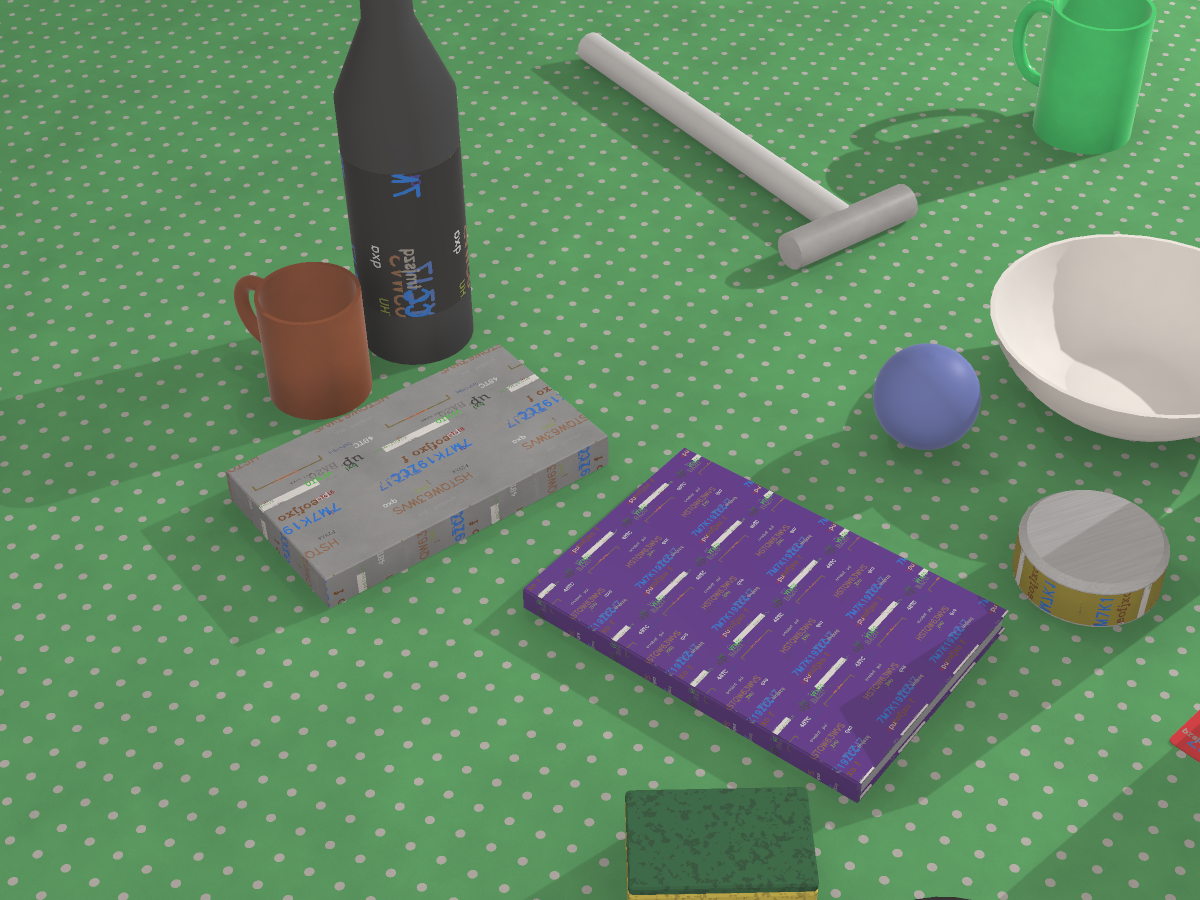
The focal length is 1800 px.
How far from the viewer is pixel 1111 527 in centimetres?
103.4

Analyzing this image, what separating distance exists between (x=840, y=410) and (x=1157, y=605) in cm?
24.1

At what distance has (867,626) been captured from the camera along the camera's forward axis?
100.5 cm

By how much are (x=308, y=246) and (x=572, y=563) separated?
15.63 inches

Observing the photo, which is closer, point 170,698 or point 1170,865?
point 1170,865

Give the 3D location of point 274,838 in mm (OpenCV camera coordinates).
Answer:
(-166, 198, 920)

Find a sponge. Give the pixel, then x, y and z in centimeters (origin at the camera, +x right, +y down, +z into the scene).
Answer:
[720,844], at (5.8, 19.1, 87.0)

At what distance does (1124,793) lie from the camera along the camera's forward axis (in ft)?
3.07

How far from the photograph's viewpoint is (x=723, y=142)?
1.38 m

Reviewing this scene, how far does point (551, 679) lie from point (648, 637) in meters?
0.06

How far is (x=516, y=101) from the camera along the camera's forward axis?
4.809 feet

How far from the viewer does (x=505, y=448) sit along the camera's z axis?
1.11 m

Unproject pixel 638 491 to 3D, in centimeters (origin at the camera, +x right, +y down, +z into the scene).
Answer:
(2.3, 2.5, 109.1)

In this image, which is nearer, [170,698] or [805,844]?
[805,844]

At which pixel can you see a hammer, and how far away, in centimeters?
[758, 163], 135.2 centimeters

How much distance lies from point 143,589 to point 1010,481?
1.735 feet

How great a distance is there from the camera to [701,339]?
1.23 meters

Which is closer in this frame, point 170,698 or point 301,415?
point 170,698

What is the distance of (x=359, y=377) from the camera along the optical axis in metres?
1.17
